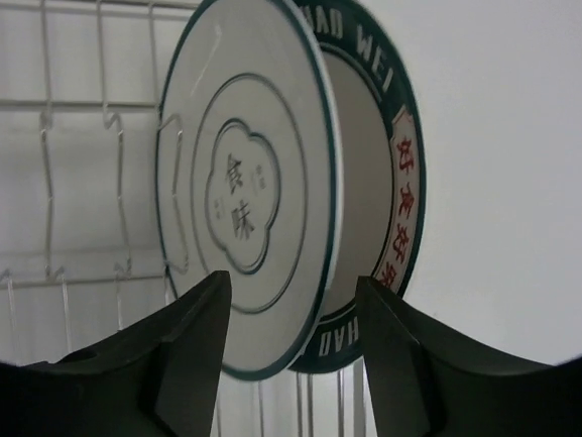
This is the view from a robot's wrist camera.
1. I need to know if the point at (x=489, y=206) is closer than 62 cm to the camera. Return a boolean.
True
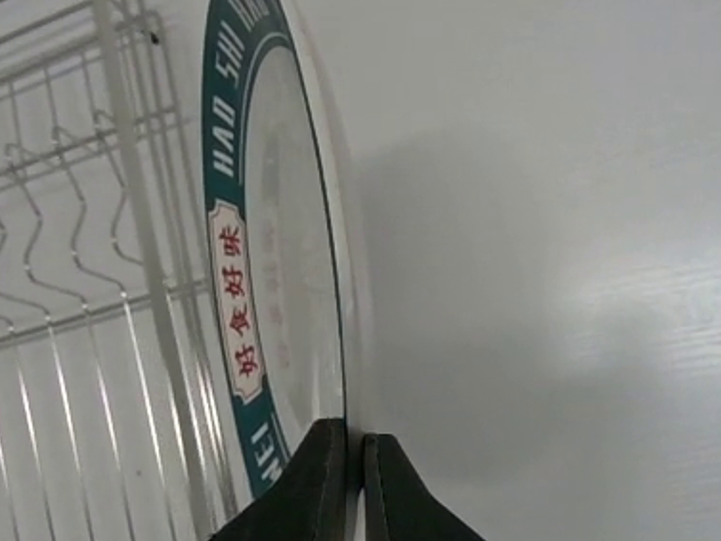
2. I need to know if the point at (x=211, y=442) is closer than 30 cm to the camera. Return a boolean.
False
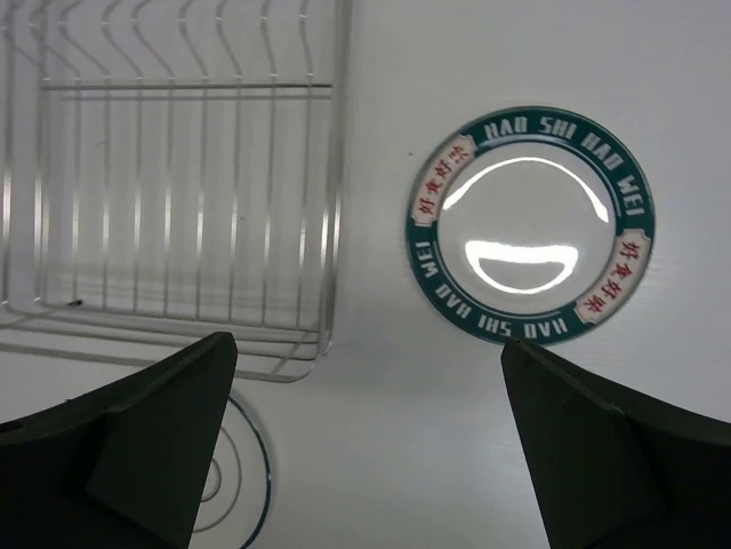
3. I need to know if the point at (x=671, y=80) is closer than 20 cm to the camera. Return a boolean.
False
